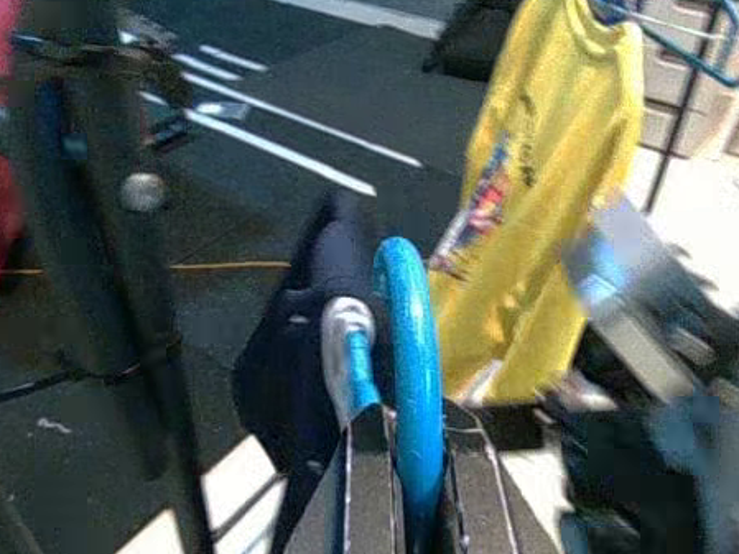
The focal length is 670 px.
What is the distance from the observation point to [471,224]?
75.8cm

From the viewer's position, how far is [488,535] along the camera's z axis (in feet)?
0.243

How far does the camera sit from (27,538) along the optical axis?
684 millimetres

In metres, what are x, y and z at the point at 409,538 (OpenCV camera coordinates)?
(0.005, 0.033, 0.082)

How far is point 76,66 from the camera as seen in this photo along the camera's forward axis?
169mm

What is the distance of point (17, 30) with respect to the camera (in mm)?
175

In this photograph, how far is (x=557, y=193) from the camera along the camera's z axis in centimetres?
62.5

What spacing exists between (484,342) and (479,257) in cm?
9.3

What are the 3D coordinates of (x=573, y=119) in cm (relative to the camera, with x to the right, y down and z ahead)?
(18.2, -14.1, 59.9)

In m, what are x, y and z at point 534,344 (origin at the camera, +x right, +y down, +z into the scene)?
(0.157, 0.065, 0.641)

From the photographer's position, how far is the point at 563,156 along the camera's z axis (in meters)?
0.610

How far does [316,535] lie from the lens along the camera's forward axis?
7.6cm

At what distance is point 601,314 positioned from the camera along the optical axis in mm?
236
